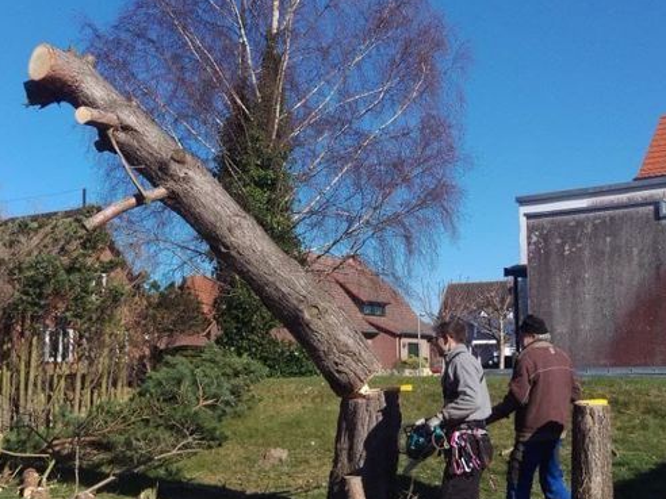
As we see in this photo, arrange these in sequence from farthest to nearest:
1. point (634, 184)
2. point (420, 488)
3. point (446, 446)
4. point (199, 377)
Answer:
point (634, 184) → point (199, 377) → point (420, 488) → point (446, 446)

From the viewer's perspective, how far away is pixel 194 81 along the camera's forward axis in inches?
843

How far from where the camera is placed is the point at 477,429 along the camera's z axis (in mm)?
6696

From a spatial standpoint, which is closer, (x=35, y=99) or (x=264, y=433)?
(x=35, y=99)

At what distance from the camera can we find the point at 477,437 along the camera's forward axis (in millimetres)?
6637

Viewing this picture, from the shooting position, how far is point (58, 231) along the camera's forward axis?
48.5ft

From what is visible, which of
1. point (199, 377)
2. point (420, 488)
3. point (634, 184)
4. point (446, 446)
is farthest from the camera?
point (634, 184)

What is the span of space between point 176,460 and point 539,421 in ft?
15.6

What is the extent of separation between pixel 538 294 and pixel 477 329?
34.6 metres

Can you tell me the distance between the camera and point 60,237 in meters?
14.8

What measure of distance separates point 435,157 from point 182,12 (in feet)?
21.9

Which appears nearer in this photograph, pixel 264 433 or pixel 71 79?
pixel 71 79

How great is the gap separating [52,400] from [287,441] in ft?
10.4

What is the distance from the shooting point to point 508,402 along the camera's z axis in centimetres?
717

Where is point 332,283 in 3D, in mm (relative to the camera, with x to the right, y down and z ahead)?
(-33, 890, 25323)

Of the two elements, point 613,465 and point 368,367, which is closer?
point 368,367

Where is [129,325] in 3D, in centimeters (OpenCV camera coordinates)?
(-345, 128, 1603)

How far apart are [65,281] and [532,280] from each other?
848 centimetres

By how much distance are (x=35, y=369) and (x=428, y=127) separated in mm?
11939

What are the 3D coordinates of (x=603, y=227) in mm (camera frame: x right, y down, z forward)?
(4736, -382, 17329)

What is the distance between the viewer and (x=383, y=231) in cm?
2227

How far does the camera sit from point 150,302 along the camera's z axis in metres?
17.1

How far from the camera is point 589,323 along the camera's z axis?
1732 cm
